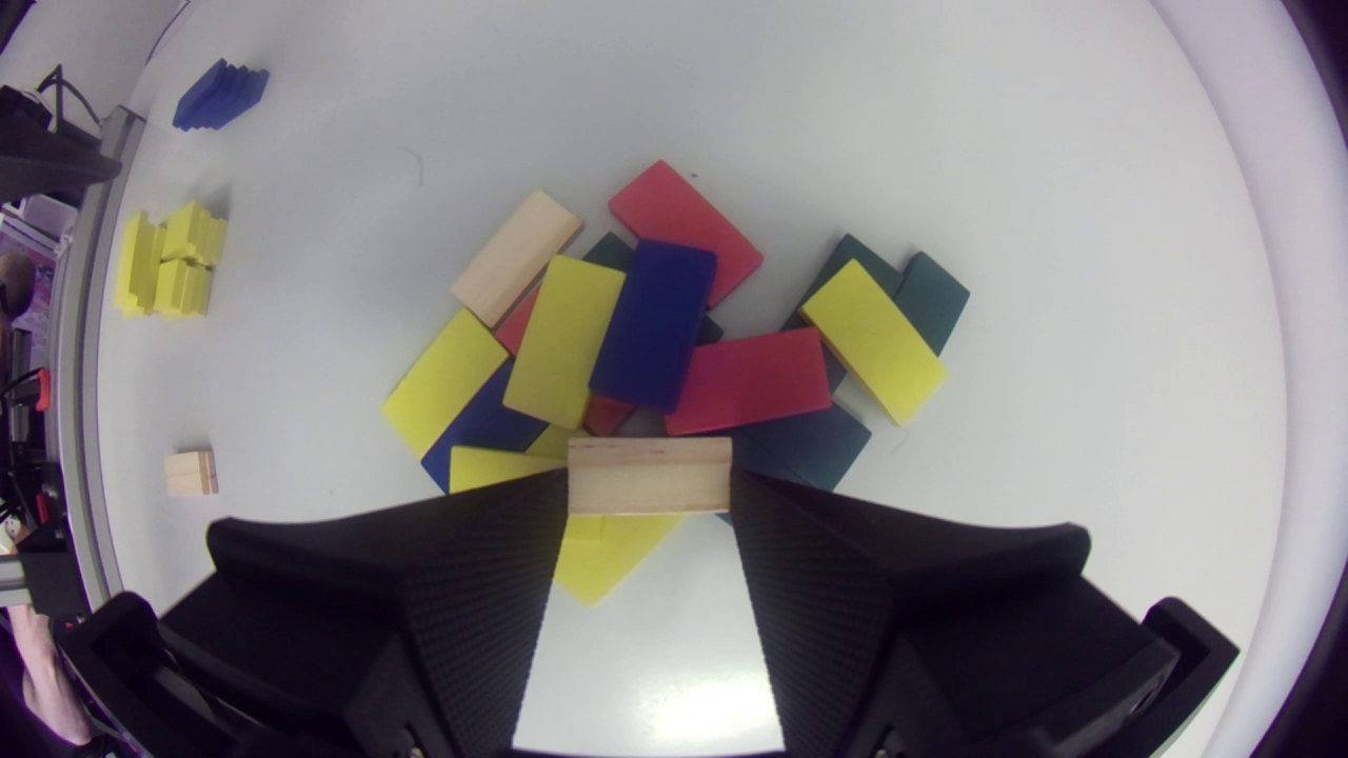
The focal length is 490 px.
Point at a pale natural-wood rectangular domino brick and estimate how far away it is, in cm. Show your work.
Position in the image: (540, 227)
Edges: (469, 308), (560, 204)
Span in the image = sqrt((560 - 469)^2 + (308 - 204)^2) = 138 px
Actual span: about 4.0 cm
Distance from the camera = focal length * actual span / span in the image = 490 * 4.0 / 138 = 14.2 cm
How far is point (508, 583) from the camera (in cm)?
8.7
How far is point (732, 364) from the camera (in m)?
0.12
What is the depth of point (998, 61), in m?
0.14
